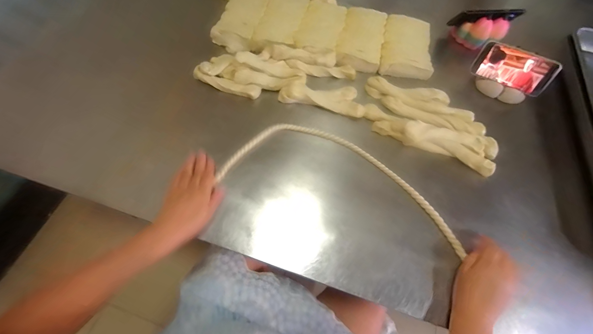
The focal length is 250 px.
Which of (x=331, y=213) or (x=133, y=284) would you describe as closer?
(x=331, y=213)

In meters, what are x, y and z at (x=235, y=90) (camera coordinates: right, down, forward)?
(-0.136, -0.170, 0.562)

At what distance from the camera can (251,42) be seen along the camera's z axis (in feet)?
2.037

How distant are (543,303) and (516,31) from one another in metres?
1.051

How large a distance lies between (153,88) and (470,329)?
3.721ft

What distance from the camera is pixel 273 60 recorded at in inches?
23.42

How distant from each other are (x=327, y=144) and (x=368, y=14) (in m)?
0.407

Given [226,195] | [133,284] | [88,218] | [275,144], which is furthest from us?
[88,218]

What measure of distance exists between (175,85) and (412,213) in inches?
41.54

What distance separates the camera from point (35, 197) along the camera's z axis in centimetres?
89.1

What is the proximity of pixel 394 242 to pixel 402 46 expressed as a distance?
47.0 centimetres

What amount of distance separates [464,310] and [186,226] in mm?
452

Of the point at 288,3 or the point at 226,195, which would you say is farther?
the point at 288,3

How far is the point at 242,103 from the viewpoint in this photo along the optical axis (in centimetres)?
57.4

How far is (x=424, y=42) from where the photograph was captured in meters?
0.627

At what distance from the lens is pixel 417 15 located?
113.1cm

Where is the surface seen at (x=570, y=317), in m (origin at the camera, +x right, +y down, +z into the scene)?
(0.490, 0.269, 0.451)

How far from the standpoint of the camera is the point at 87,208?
1076 millimetres

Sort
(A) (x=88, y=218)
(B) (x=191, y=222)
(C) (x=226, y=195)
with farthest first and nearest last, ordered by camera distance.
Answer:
(A) (x=88, y=218), (C) (x=226, y=195), (B) (x=191, y=222)

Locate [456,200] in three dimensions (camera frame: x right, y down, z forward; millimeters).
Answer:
(308, 64, 484)

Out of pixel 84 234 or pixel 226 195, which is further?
pixel 84 234

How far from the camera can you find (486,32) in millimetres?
628

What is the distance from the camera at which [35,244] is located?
1.012 metres
